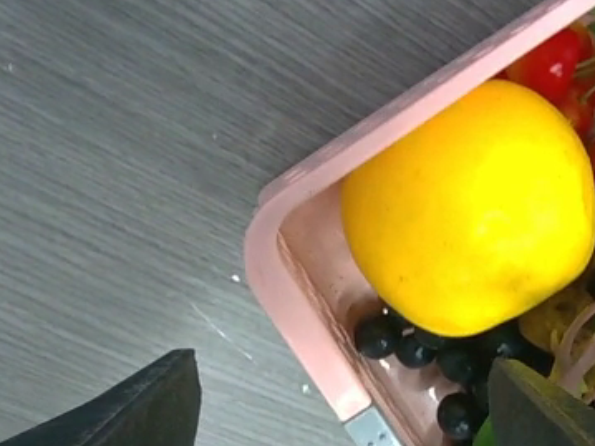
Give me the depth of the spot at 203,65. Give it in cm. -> 24.0cm or so.
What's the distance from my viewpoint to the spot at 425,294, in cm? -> Around 18.8cm.
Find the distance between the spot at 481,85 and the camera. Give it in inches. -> Approximately 7.3in.
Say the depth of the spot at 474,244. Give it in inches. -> 6.9in from the camera.
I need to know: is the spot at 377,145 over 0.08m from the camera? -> Yep.
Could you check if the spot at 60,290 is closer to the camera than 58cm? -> Yep.
